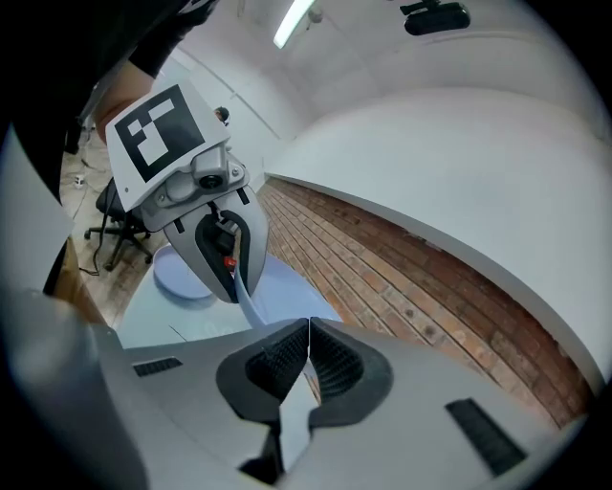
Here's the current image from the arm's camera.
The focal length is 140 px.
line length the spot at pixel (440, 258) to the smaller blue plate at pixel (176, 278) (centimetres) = 95.9
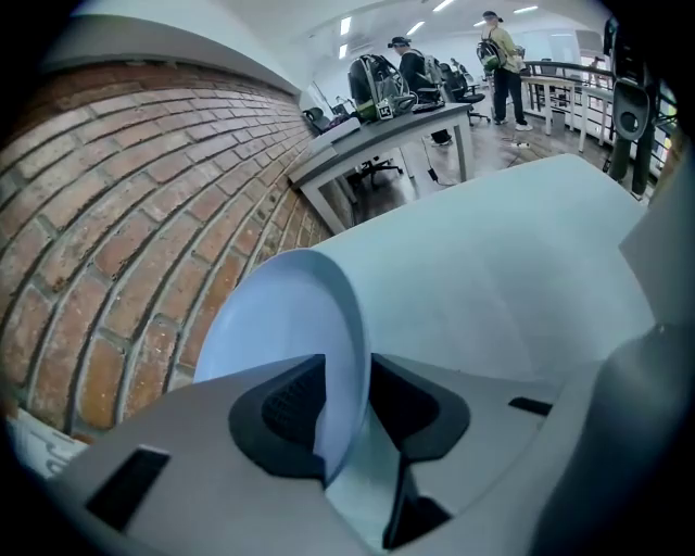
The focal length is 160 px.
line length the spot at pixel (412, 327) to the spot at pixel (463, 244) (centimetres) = 8.8
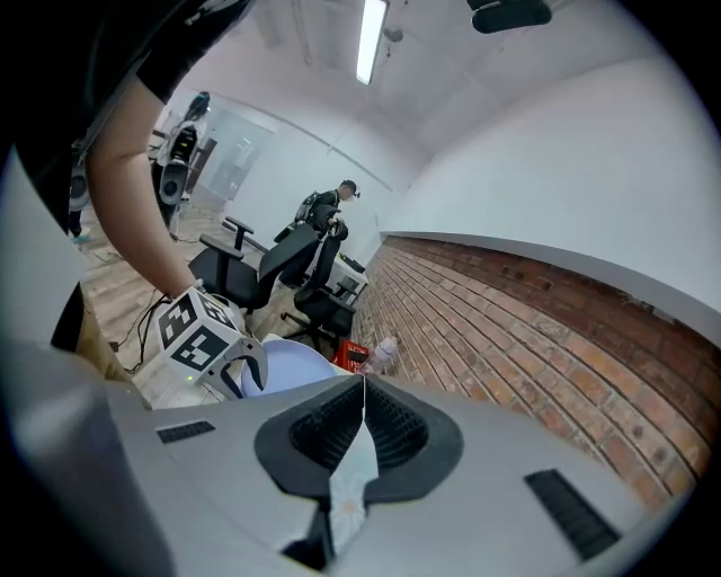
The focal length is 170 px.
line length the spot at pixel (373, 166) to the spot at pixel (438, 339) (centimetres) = 312.1
